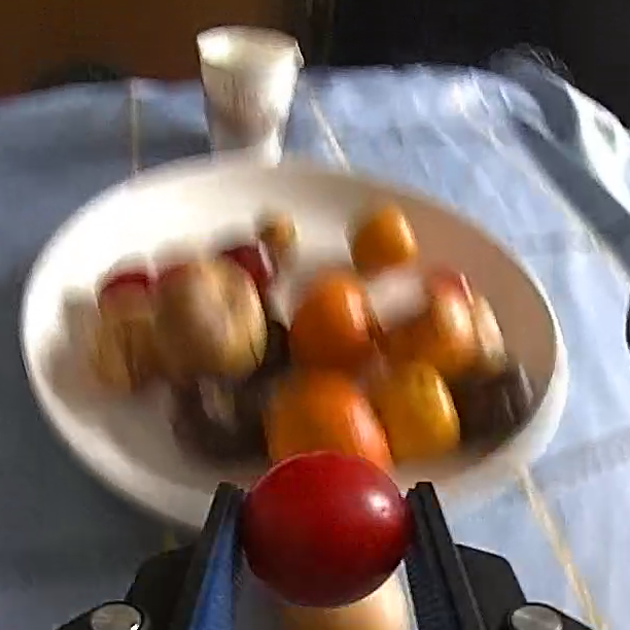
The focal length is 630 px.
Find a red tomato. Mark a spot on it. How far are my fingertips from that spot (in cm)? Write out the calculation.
Where the fingertips would meet: pixel (321, 512), depth ≈ 13.1 cm
Red tomato: pixel (323, 521), depth ≈ 10.4 cm
Ahead = object depth − fingertip depth = 10.4 − 13.1 = -2.7 cm
Right of the fingertips ≈ 0.0 cm
Down from the fingertips ≈ -0.5 cm
Straight-line distance = √(ahead² + right² + down²) = √((-2.7)² + 0.0² + (-0.5)²) = 2.7 cm
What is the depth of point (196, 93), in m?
0.528
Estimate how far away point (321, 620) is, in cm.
19.1
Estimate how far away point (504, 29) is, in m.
1.217
